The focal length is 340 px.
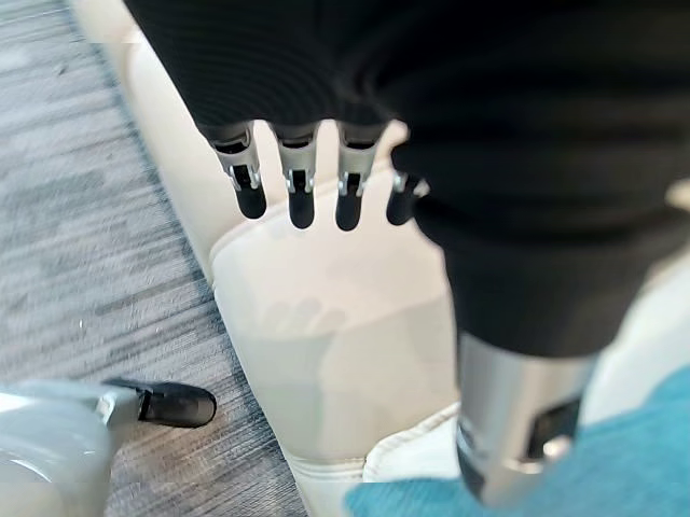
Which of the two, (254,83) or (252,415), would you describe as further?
(252,415)

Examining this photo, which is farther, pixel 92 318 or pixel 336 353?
pixel 92 318

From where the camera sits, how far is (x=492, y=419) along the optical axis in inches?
2.84

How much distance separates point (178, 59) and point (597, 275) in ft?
0.280

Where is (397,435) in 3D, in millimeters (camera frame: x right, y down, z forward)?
(28, 100, 214)

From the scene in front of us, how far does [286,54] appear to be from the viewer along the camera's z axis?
61 mm

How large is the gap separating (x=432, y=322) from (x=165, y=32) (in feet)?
0.677

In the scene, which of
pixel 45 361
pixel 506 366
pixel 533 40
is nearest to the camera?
pixel 533 40

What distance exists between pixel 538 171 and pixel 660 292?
0.241 m

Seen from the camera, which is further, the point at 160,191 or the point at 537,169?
the point at 160,191

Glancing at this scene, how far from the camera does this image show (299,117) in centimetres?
7.9

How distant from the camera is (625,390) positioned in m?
0.177

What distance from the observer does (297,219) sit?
187mm

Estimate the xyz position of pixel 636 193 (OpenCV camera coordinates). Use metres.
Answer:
(0.039, -0.012, 0.046)

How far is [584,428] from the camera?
17.0 cm

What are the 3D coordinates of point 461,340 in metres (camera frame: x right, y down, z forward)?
(0.023, 0.013, 0.071)

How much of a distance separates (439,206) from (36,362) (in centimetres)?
70.9

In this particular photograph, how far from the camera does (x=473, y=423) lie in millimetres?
77

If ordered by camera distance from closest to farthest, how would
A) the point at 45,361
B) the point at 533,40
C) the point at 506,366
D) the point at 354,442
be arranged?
the point at 533,40 → the point at 506,366 → the point at 354,442 → the point at 45,361

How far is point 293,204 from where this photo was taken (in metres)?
0.179

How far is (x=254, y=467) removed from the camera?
560 mm

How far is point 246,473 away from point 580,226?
639 mm

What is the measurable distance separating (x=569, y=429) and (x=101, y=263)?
71.7 cm
